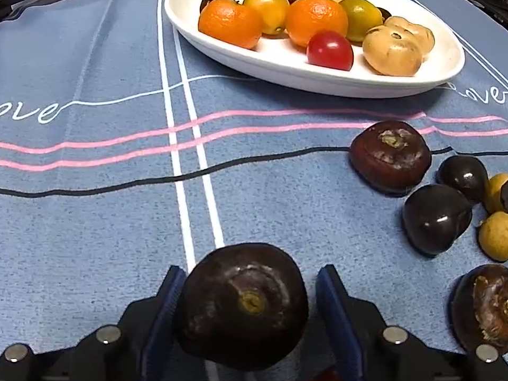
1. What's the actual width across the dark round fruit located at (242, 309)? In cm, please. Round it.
4 cm.
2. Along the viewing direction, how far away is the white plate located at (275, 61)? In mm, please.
161 mm.
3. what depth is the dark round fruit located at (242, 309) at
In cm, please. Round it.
10 cm.
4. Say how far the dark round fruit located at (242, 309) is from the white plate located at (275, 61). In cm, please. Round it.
12 cm.
